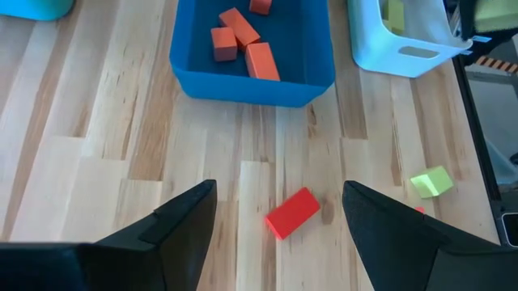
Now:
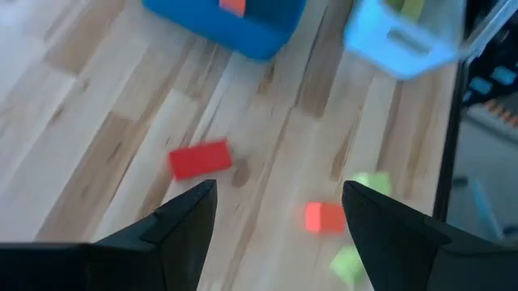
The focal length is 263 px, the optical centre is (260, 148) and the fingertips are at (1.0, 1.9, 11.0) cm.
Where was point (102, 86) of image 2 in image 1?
[185, 181]
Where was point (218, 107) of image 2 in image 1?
[285, 162]
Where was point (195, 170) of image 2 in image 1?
[293, 224]
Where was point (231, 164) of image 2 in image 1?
[319, 206]
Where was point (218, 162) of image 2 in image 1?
[309, 209]
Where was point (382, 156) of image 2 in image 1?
[426, 150]
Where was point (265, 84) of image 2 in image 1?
[312, 126]
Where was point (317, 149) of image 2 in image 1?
[375, 165]
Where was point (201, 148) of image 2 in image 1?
[291, 203]
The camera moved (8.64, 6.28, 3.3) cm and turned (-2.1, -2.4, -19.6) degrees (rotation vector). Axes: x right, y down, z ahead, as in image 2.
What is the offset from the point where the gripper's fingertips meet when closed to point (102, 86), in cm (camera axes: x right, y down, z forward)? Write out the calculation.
Match in image 1: (185, 181)
Lens distortion: small
With the camera's turn undone = (185, 181) rotated by (2.1, 2.4, 19.6) degrees = (192, 146)
Parallax in x = 192 - 102 = 90 px
Pixels from centre = 192 - 260 = -68 px
Depth = (focal length * move right - pixels from centre * move ahead) / parallax = (263 * 8.64 - (-68) * 3.3) / 90 = (2272.32 - (-224.4)) / 90 = 2496.72 / 90 = 27.7 cm
Right of the camera ≈ -16.9 cm
Down from the camera ≈ -6.5 cm
Offset = (right, down, depth) - fingertips = (-16.9, -6.5, 27.7) - (1.0, 1.9, 11.0) = (-17.9, -8.4, 16.7) cm
Between the fingers? no
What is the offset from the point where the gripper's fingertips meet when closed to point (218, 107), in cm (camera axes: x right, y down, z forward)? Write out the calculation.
Match in image 1: (285, 162)
Lens distortion: small
With the camera's turn undone = (285, 162) rotated by (2.1, 2.4, 19.6) degrees = (291, 162)
Parallax in x = 291 - 218 = 73 px
Pixels from centre = 291 - 260 = 31 px
Depth = (focal length * move right - pixels from centre * move ahead) / parallax = (263 * 8.64 - 31 * 3.3) / 73 = (2272.32 - 102.3) / 73 = 2170.02 / 73 = 29.7 cm
Right of the camera = (x - centre x) * depth / focal length = (218 - 260) * 29.7 / 263 = -4.7 cm
Down from the camera = (y - centre y) * depth / focal length = (107 - 148) * 29.7 / 263 = -4.6 cm
Offset = (right, down, depth) - fingertips = (-4.7, -4.6, 29.7) - (1.0, 1.9, 11.0) = (-5.7, -6.5, 18.7) cm
Between the fingers? no
